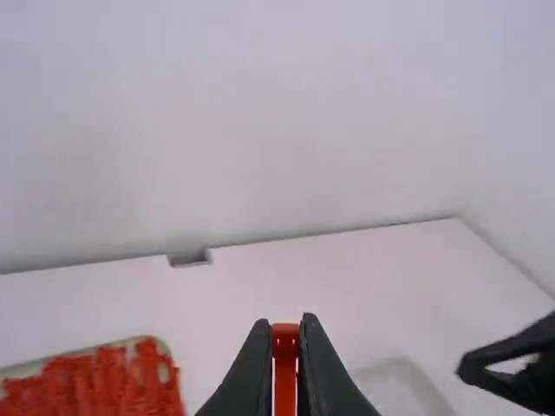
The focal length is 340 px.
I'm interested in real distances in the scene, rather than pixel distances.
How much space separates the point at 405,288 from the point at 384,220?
212 millimetres

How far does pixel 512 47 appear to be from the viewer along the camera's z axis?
0.627 m

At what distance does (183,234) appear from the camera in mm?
546

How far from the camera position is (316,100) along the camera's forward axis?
0.500 meters

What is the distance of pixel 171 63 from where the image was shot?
0.374m

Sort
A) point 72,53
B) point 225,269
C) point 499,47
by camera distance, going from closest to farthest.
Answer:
point 72,53 < point 225,269 < point 499,47

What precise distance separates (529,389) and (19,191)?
505 millimetres

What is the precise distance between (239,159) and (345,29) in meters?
0.227

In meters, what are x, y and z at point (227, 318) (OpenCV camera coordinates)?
(-0.081, 0.151, 0.475)

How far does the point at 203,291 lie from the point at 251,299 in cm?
7.2

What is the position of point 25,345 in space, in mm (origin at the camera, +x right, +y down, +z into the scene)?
(-282, 146, 365)

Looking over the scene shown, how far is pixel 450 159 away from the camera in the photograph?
789 mm

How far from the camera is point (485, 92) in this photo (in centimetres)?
67.9

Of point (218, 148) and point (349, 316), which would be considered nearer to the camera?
point (218, 148)

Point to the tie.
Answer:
[284, 345]

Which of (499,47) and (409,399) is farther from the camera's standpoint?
(499,47)

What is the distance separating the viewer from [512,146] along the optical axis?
866 millimetres

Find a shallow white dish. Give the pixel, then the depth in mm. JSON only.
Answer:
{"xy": [405, 381], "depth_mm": 473}

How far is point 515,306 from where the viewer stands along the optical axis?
28.91 inches
